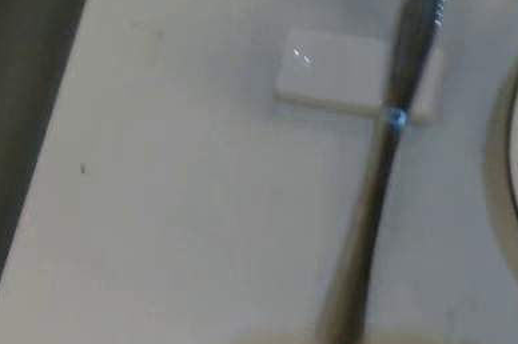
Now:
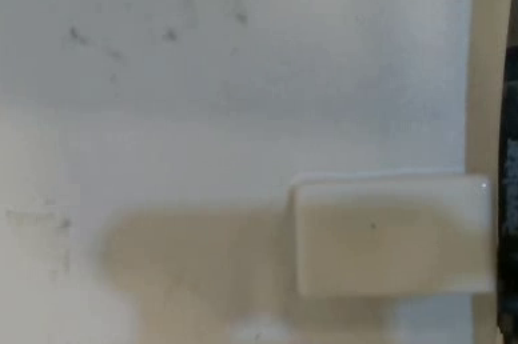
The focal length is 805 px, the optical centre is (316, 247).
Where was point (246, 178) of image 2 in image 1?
[266, 27]
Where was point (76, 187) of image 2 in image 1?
[172, 14]
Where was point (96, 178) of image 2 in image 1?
[184, 11]
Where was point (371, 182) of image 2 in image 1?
[331, 36]
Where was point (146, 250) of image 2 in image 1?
[200, 57]
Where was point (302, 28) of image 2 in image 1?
out of view
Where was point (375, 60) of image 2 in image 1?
out of view
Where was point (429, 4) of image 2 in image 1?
out of view
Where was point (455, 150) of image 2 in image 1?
[386, 33]
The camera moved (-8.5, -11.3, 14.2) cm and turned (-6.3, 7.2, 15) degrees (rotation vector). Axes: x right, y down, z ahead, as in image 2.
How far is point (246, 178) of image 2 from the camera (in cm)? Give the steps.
In image 1: (266, 27)
Lens distortion: small
Corrected for the turn = (266, 27) rotated by (6.3, -7.2, -15) degrees = (90, -41)
Disparity in y = -41 − 178 = -219 px
Pixels from centre = -41 − 247 = -288 px
Depth = (focal length × move down − pixels from centre × move ahead) / disparity = (805 × (-11.3) − (-288) × 14.2) / (-219) = (-9096.5 − (-4089.6)) / (-219) = -5006.9 / (-219) = 22.9 cm
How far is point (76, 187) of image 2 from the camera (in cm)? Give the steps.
In image 1: (172, 14)
Lens distortion: small
Corrected for the turn = (172, 14) rotated by (6.3, -7.2, -15) degrees = (-14, -32)
Disparity in y = -32 − 187 = -219 px
Pixels from centre = -32 − 247 = -279 px
Depth = (focal length × move down − pixels from centre × move ahead) / disparity = (805 × (-11.3) − (-279) × 14.2) / (-219) = (-9096.5 − (-3961.8)) / (-219) = -5134.7 / (-219) = 23.4 cm
